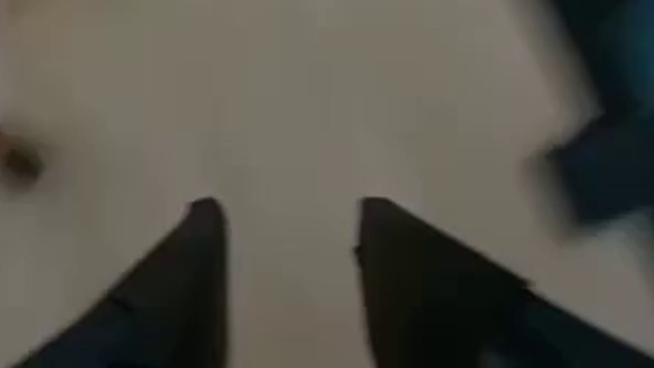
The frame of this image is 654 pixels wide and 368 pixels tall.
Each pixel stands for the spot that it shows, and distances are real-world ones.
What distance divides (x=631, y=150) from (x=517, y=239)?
0.126ft

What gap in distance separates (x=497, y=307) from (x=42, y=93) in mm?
154

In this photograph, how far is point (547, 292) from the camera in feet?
0.666

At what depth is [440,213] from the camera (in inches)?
7.94

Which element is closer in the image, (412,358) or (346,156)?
(412,358)

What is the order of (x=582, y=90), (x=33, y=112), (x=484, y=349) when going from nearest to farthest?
(x=484, y=349)
(x=33, y=112)
(x=582, y=90)

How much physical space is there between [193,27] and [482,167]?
0.296 ft

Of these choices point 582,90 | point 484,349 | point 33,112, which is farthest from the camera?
point 582,90

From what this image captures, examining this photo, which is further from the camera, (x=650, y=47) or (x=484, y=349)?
(x=650, y=47)

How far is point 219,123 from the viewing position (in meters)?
0.196

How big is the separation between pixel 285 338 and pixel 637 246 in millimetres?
99

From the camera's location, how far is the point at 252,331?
7.43 inches

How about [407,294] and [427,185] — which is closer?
[407,294]

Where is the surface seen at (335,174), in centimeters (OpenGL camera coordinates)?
(0.2, 0.3, -19.9)

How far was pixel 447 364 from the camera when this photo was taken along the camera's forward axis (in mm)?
77

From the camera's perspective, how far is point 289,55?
202mm

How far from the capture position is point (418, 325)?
83mm

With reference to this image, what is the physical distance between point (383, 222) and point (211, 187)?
102mm

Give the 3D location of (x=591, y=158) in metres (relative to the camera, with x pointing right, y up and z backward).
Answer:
(0.070, 0.007, -0.203)

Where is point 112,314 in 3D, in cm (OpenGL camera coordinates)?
(-2.1, -1.3, -6.9)

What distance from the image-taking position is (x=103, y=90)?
19.2 centimetres

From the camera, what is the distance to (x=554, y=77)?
0.213m
